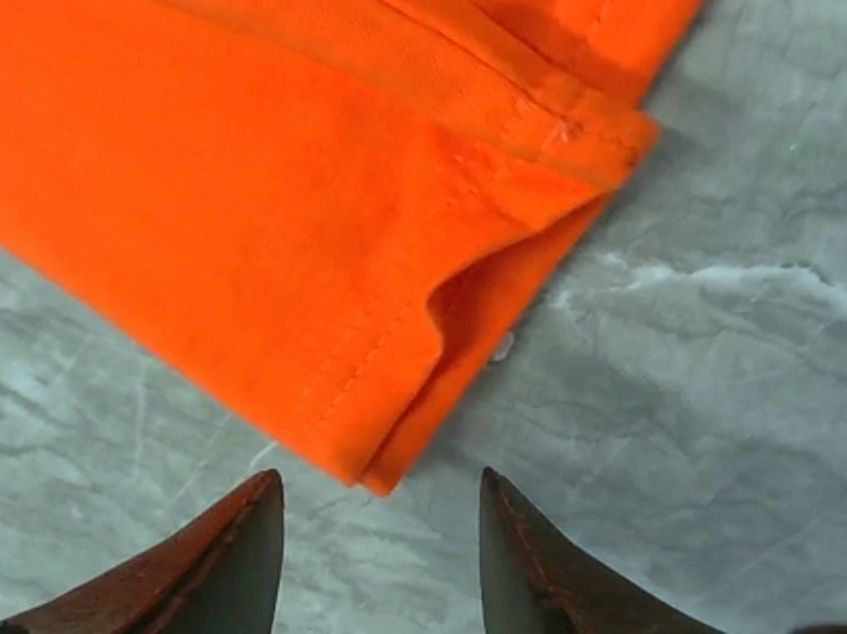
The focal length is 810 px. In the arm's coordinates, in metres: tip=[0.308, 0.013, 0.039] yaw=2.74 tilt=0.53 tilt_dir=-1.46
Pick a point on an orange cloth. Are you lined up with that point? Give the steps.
Orange cloth: at (305, 141)
Where the gripper would land: (401, 454)
Offset right in the image ≈ -0.019 m
Offset up in the image ≈ 0.060 m
Image right, in the arm's axes = (cos(yaw), sin(yaw)) = (cos(2.74), sin(2.74)) = (-0.920, 0.391)
Image up, in the arm's axes = (-sin(yaw), cos(yaw)) = (-0.391, -0.920)
Move = offset right · image right + offset up · image up = -0.019 · (-0.920, 0.391) + 0.060 · (-0.391, -0.920) = (-0.006, -0.063) m
Target = tip + move = (0.308, 0.013) + (-0.006, -0.063) = (0.302, -0.050) m
Length of the move = √((-0.006)² + (-0.063)²) = 0.063 m
Lined up (within 0.02 m)? 0.063 ≥ 0.02, so no
